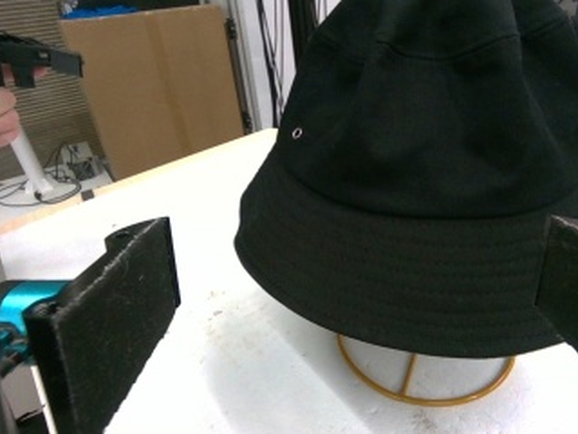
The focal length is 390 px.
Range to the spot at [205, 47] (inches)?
83.3 in
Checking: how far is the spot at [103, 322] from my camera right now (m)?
0.064 m
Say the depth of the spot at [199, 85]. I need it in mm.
2176 mm
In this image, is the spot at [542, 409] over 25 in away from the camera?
no
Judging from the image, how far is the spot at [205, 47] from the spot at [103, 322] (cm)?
228.5 cm
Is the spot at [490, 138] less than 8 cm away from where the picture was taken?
no
